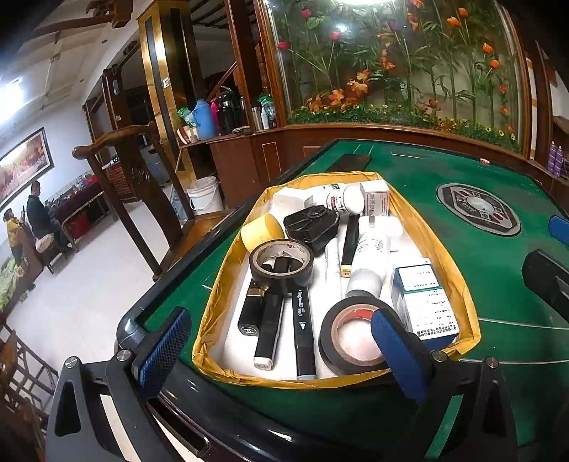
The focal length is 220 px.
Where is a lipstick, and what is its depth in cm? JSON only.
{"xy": [248, 316], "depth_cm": 16.8}
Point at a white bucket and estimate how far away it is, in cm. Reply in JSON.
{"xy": [204, 193], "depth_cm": 182.3}
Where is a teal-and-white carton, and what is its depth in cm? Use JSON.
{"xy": [423, 298], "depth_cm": 12.6}
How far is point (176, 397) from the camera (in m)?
0.121
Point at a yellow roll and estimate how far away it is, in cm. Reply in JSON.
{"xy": [261, 231], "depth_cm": 22.1}
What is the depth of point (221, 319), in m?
0.167
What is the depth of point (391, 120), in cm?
108.9
